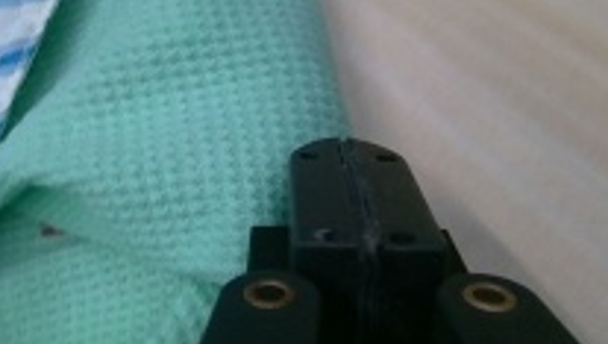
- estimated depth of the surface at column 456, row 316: 67 mm
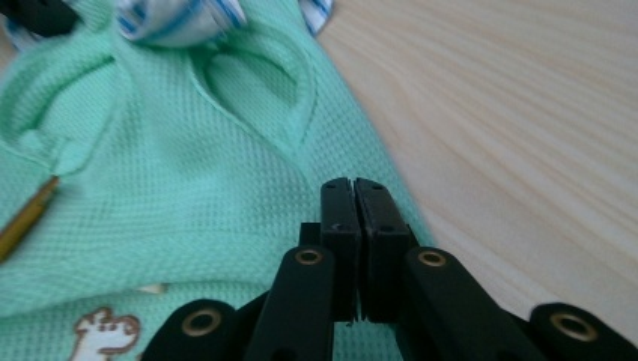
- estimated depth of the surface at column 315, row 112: 115 mm
